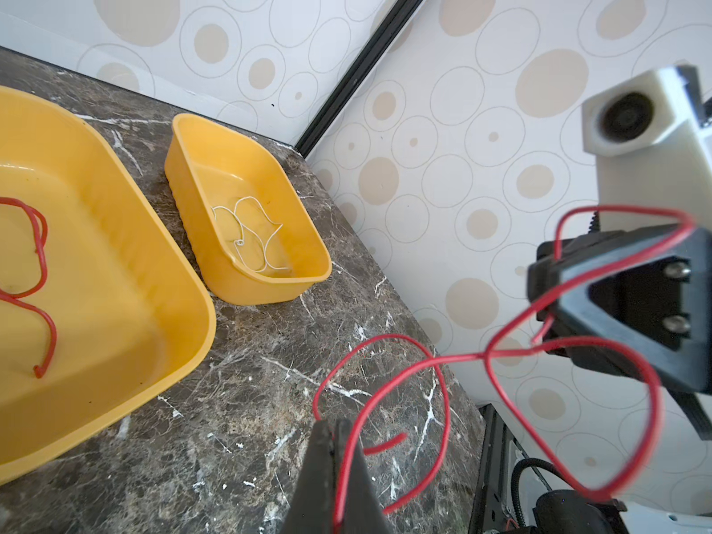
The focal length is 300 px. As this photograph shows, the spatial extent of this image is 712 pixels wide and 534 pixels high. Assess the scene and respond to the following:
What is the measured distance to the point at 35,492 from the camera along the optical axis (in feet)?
0.49

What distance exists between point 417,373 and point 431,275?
0.24 meters

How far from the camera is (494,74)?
59.8 centimetres

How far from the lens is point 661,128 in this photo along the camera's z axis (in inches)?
5.91

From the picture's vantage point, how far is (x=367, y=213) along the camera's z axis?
74.5cm

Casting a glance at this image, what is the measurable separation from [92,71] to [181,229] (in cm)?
28.4

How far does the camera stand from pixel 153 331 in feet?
0.78

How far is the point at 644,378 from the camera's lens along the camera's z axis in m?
0.13

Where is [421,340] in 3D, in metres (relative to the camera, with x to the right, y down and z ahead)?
(0.125, 0.135, 0.601)

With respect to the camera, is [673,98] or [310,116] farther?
[310,116]

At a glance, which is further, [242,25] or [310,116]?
[310,116]

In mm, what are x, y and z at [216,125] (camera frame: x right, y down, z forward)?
(-189, -178, 387)

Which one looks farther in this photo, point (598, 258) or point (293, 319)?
point (293, 319)

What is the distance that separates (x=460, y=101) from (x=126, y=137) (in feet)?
1.95

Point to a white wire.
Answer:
(241, 243)

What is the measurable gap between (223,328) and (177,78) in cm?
42.8

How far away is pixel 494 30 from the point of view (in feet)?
1.94

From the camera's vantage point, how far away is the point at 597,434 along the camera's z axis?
58.5cm
